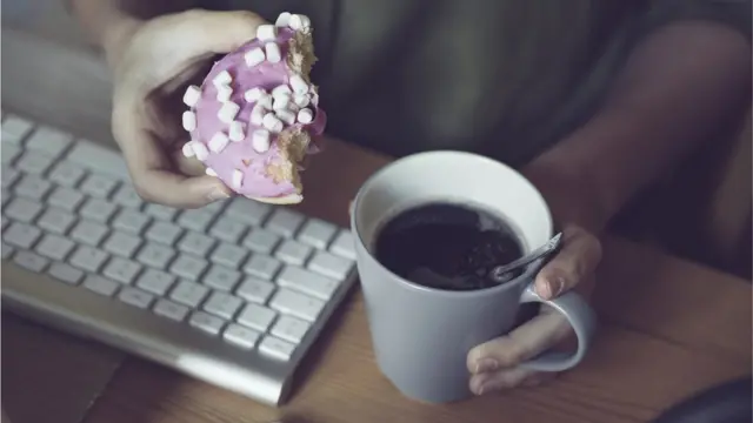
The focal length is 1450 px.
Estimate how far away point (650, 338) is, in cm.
76.6
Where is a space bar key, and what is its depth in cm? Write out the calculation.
Pixel: (98, 159)
Opposite edges: (72, 148), (127, 170)
Apparent size = √((127 − 72)² + (170 − 148)²) = 59 px
True size ≈ 3.3 cm
Depth = focal length × true size ÷ apparent size = 1450 × 3.3 ÷ 59 = 81.1 cm
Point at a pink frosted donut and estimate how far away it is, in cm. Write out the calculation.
Pixel: (259, 114)
Opposite edges: (240, 194), (285, 13)
Apparent size = √((285 − 240)² + (194 − 13)²) = 187 px
True size ≈ 8.0 cm
Depth = focal length × true size ÷ apparent size = 1450 × 8.0 ÷ 187 = 62.0 cm
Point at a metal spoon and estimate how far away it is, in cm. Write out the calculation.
Pixel: (525, 260)
Opposite edges: (491, 279), (561, 239)
Apparent size = √((561 − 491)² + (279 − 239)²) = 81 px
True size ≈ 3.8 cm
Depth = focal length × true size ÷ apparent size = 1450 × 3.8 ÷ 81 = 68.0 cm
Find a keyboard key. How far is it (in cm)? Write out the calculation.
Pixel: (307, 282)
Opposite edges: (279, 275), (335, 289)
Apparent size = √((335 − 279)² + (289 − 275)²) = 58 px
True size ≈ 3.1 cm
Depth = focal length × true size ÷ apparent size = 1450 × 3.1 ÷ 58 = 77.5 cm
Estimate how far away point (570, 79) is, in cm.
95.8
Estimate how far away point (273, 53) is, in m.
0.611
